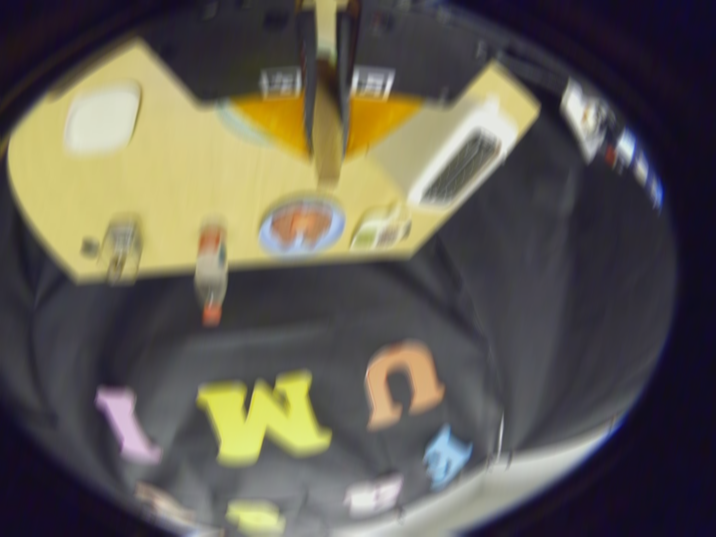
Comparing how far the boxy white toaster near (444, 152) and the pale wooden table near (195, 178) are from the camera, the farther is the pale wooden table.
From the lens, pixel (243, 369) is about 23.7 in away.
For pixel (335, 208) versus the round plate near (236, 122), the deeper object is pixel (335, 208).
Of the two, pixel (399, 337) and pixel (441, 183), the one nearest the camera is pixel (441, 183).
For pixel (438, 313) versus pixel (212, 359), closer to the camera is pixel (212, 359).
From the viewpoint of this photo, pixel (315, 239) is 24.1 in away.
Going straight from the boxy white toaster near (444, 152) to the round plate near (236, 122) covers 11.2 in.
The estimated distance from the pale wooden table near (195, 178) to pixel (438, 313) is 38.1 in.
